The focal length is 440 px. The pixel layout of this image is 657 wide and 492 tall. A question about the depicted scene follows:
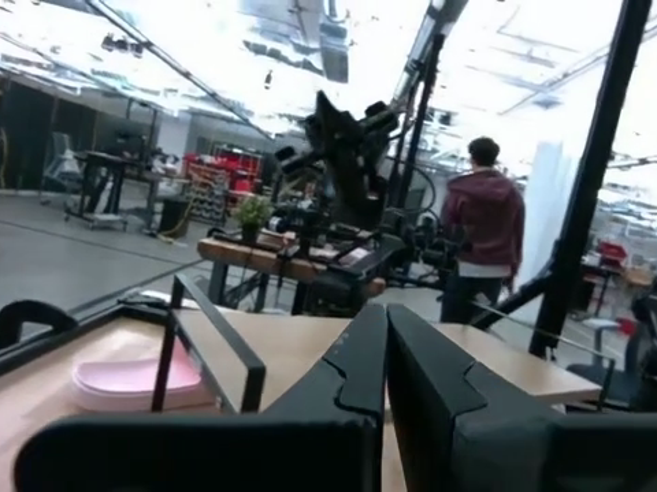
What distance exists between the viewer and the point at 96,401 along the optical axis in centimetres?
48.4

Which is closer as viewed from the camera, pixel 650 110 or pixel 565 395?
pixel 565 395

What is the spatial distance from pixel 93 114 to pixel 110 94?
27.0cm

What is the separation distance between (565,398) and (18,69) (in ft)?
16.948

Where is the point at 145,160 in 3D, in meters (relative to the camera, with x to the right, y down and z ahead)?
(-1.997, -0.940, 4.974)

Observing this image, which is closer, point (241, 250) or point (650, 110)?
point (241, 250)

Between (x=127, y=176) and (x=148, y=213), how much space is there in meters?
0.470

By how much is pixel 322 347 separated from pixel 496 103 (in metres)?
4.728

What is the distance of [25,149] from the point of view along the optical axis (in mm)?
4316

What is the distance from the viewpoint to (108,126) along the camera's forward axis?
4.877 m

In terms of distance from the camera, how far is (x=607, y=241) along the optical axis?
4321mm

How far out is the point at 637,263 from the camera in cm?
418.0

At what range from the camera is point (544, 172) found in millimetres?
4088

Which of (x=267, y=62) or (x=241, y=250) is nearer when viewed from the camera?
(x=241, y=250)

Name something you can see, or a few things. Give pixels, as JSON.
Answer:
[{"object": "person", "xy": [483, 217]}]

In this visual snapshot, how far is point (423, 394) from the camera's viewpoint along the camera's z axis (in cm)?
7.2

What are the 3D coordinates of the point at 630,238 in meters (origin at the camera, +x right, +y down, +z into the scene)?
(3.009, -0.076, 4.226)

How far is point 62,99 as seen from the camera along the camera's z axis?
181.65 inches
